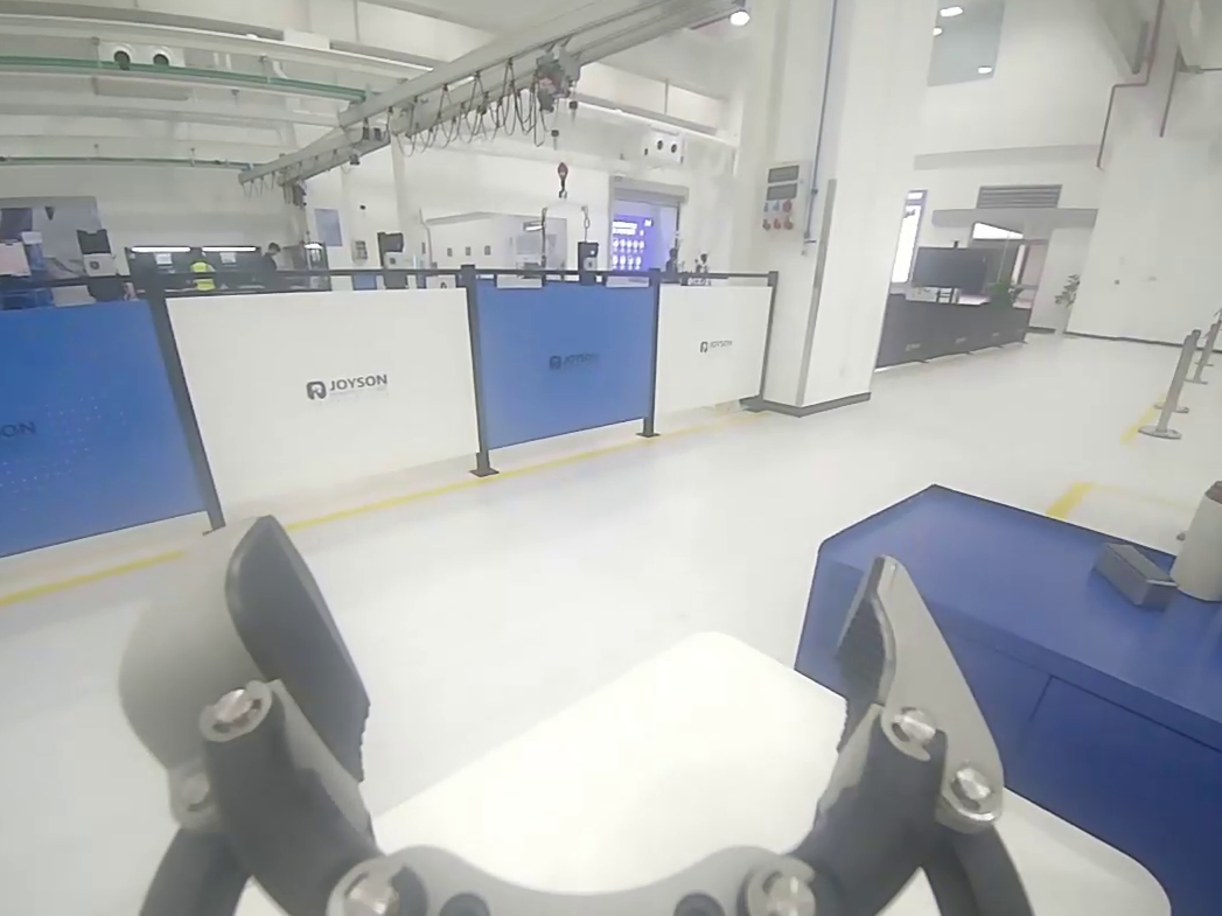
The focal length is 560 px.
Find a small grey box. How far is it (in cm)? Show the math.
Location: (1136, 575)
Edge pixels: (1101, 550), (1168, 602)
Apparent size = √((1168 - 1101)² + (602 - 550)²) = 85 px
Physical size ≈ 10.5 cm
Depth = focal length × physical size / apparent size = 560 × 10.5 / 85 = 69.2 cm
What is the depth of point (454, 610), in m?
2.155
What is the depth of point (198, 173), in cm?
480.6
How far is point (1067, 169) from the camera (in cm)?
543.0
